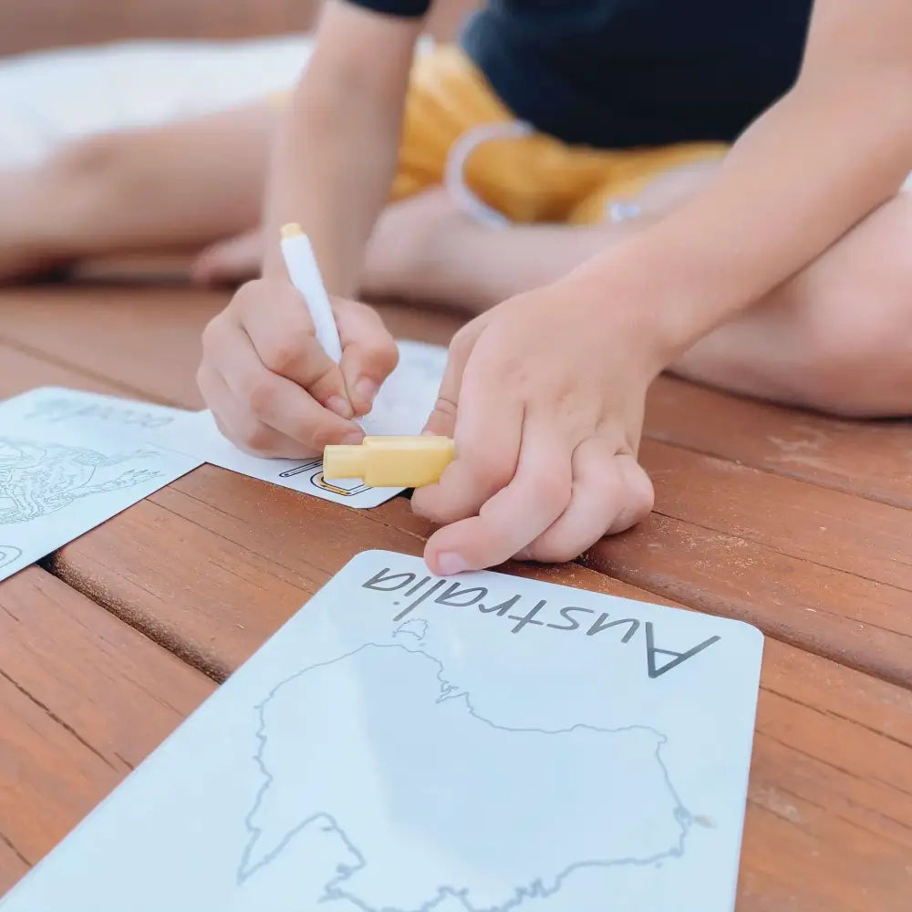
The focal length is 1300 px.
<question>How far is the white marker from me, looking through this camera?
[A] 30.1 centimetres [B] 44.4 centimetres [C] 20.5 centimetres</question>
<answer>[B]</answer>
